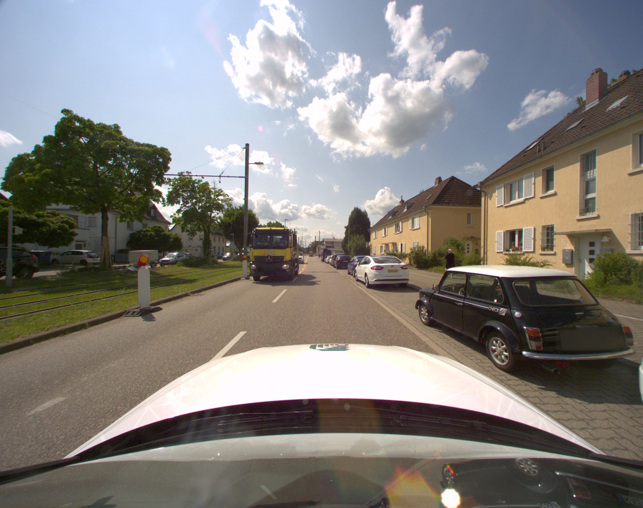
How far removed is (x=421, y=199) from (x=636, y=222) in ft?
73.4

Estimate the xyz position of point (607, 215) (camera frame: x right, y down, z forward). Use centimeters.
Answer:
(1124, -148, 960)

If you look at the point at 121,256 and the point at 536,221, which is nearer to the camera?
the point at 536,221

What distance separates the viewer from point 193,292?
9.44 metres

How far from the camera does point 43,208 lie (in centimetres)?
1315

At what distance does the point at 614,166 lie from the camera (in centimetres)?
937

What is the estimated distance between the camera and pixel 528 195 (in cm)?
1326

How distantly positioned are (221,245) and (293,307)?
69.5 meters

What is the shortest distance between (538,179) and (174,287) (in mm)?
18988

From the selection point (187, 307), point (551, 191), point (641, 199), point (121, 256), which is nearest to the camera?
point (187, 307)

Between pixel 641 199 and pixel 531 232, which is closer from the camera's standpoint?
pixel 641 199

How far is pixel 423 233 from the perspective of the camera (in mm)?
25732

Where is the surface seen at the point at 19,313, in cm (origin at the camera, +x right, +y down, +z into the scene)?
(-837, 165, 657)

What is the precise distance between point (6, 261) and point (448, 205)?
30.9 meters

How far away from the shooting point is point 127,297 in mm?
8806

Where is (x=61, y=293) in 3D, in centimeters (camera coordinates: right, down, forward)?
(-1072, 163, 974)

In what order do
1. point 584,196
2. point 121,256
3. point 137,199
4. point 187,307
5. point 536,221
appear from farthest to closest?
point 121,256, point 137,199, point 536,221, point 584,196, point 187,307

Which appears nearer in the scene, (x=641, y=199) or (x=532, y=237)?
(x=641, y=199)

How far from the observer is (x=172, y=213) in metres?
32.8

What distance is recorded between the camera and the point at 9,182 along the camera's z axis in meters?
13.6

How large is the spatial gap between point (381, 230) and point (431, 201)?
51.7 feet

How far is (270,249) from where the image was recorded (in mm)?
14070

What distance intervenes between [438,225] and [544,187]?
11658mm
